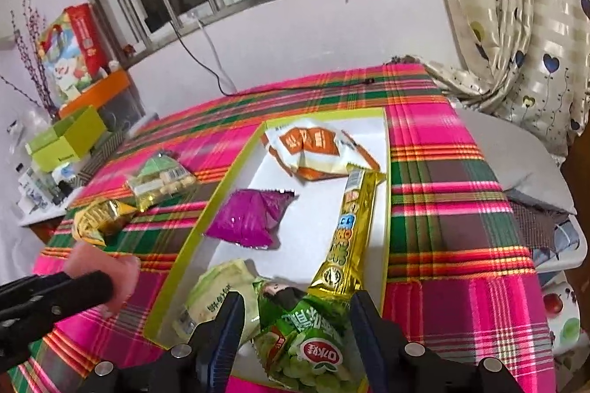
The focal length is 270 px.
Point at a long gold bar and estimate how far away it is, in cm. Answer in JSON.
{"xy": [348, 232], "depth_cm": 17.9}
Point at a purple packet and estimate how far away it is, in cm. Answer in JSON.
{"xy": [253, 214], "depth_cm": 21.2}
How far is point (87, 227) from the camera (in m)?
0.273
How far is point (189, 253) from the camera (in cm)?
21.0
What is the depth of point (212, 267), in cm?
20.4
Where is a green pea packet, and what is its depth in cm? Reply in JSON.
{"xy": [310, 356], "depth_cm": 11.5}
